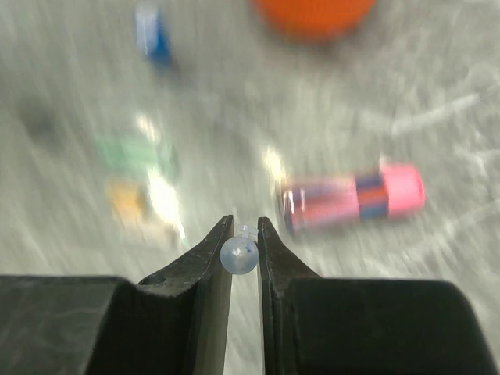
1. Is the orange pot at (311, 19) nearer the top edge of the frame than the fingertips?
Yes.
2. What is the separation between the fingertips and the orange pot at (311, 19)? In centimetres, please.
The distance from the fingertips to the orange pot at (311, 19) is 24.7 cm.
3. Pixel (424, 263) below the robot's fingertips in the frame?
Yes.
